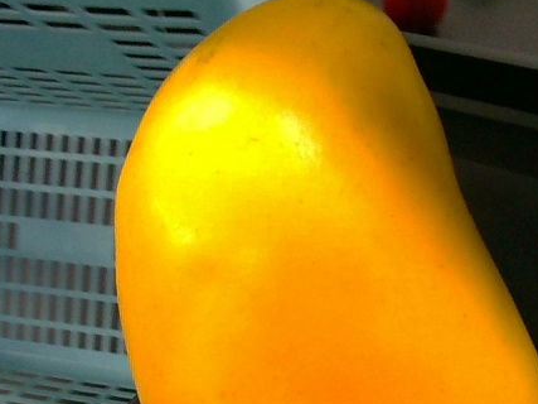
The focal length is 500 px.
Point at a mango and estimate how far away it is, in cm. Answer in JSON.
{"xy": [330, 299], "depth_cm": 6.2}
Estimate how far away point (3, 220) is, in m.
0.384
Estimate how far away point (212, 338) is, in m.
0.063
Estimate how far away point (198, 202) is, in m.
0.063
